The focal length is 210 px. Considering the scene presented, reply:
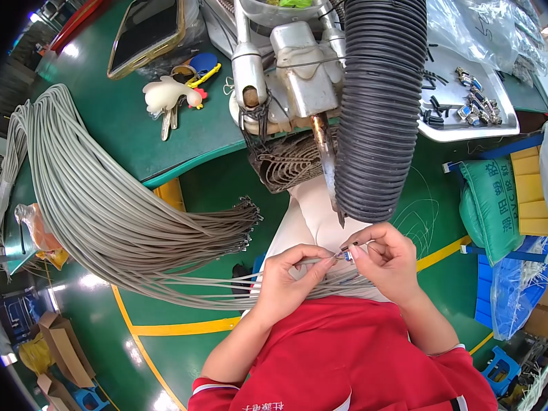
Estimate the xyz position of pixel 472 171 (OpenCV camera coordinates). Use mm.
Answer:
(840, -156, 587)

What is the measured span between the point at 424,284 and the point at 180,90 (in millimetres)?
1291

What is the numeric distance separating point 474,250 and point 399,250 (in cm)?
108.6

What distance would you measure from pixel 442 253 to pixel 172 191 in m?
1.363

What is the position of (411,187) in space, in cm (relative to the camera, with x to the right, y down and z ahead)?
(67.6, -9.7, 88.0)

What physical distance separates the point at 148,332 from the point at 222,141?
124.6cm

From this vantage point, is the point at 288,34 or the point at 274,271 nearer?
the point at 288,34

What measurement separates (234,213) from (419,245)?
87.9 centimetres

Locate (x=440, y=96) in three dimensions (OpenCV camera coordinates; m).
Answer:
(0.189, -0.131, 0.162)

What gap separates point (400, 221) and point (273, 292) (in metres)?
0.876

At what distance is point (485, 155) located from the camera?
69.1cm

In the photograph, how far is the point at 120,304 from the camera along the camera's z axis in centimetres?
92.2

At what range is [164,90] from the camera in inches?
6.08

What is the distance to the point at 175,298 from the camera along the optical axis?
31.2cm

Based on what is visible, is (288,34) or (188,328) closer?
(288,34)

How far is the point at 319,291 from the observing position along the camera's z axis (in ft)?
1.218

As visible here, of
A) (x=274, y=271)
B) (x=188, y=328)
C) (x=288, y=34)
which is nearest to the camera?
(x=288, y=34)

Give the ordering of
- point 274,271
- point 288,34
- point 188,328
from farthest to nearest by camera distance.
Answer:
point 188,328, point 274,271, point 288,34

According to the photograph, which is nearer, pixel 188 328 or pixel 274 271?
pixel 274 271

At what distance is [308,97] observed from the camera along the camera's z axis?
123mm

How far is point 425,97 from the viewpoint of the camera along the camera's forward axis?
164 mm

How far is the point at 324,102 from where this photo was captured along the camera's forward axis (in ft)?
0.409

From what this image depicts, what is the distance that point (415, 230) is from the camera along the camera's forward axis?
0.845m
